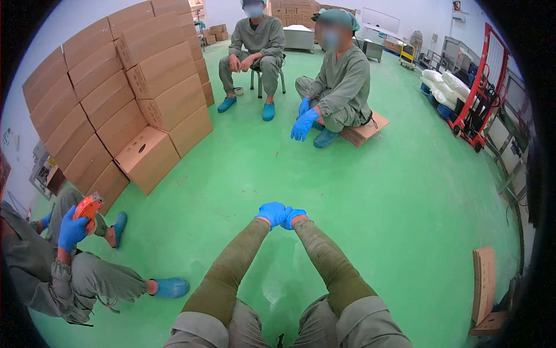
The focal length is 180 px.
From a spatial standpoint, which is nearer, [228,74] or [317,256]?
[317,256]

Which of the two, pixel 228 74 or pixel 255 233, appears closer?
pixel 255 233

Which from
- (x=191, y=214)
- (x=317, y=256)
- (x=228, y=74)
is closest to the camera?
(x=317, y=256)

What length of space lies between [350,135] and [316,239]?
98.4 centimetres

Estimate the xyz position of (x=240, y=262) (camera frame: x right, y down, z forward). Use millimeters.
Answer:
(-58, 173, 351)

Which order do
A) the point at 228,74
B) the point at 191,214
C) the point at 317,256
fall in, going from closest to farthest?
the point at 317,256, the point at 191,214, the point at 228,74

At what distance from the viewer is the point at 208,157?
1177mm

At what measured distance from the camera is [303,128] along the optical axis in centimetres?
86.5

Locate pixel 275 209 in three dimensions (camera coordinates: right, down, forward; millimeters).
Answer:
(26, 94, 588)

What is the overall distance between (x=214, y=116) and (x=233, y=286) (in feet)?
4.920

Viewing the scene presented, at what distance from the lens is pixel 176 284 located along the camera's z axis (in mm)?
661

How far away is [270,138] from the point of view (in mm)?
1273

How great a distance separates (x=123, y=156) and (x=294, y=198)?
3.801ft

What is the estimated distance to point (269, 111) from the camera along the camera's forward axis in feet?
4.559

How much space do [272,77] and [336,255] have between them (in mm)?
1252

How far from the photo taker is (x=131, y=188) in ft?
3.374

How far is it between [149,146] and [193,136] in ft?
1.151

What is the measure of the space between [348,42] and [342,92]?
0.369 meters

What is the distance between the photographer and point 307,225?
1.602 feet

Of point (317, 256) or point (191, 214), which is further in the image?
point (191, 214)

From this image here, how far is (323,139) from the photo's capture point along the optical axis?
115.7 centimetres

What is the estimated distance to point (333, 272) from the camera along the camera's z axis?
12.65 inches

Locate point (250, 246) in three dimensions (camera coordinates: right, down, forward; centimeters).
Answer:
(-4.2, 15.0, 39.8)
